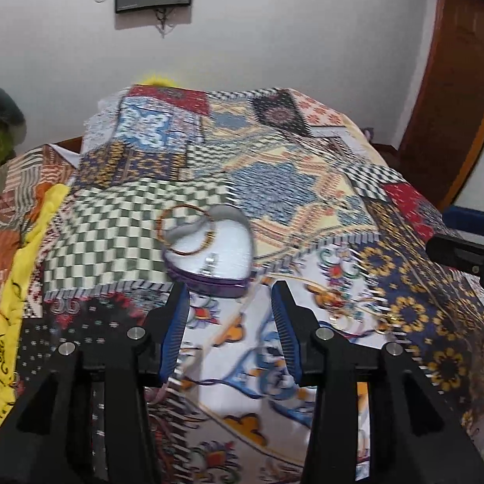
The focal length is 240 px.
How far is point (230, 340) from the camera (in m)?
0.196
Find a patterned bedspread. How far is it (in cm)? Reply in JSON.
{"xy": [309, 194], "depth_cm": 31.2}
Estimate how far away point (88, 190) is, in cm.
33.6
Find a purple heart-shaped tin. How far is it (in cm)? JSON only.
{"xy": [230, 278], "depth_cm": 21.2}
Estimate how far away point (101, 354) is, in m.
0.063
